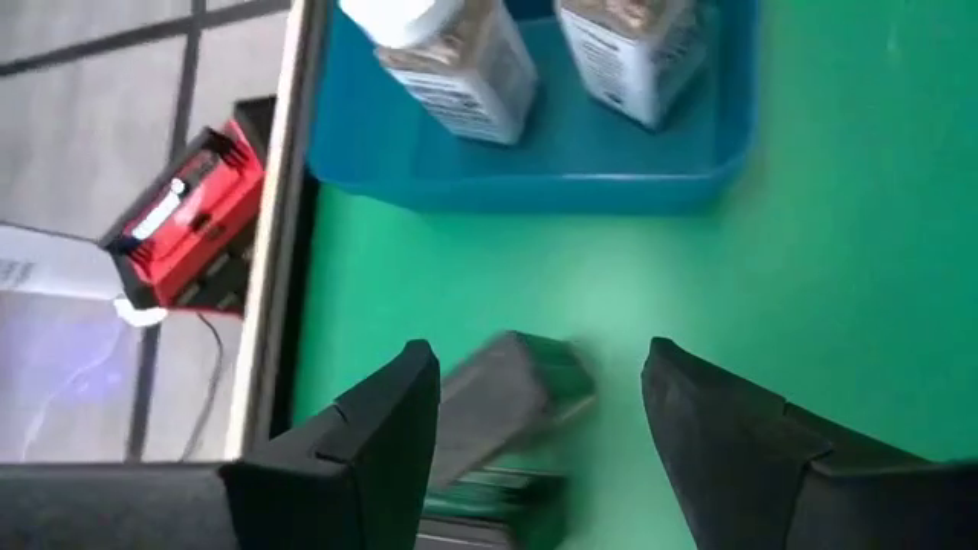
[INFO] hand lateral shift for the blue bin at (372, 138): left: 8 centimetres
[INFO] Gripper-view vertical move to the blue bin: up
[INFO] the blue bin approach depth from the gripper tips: 18 centimetres
